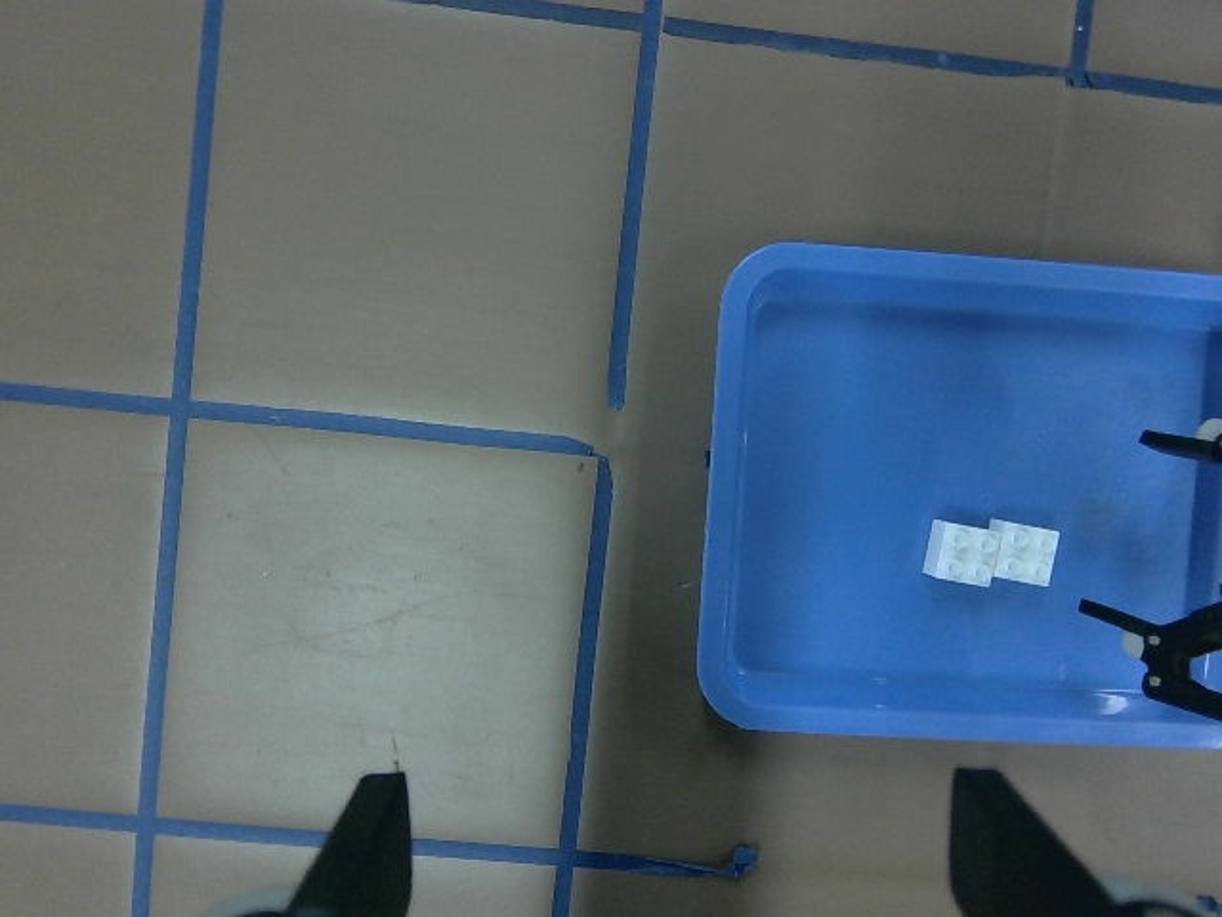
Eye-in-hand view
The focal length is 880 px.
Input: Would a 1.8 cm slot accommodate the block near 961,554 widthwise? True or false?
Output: False.
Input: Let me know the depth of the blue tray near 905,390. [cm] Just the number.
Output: 51.1
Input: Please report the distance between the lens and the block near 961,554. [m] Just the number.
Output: 0.496
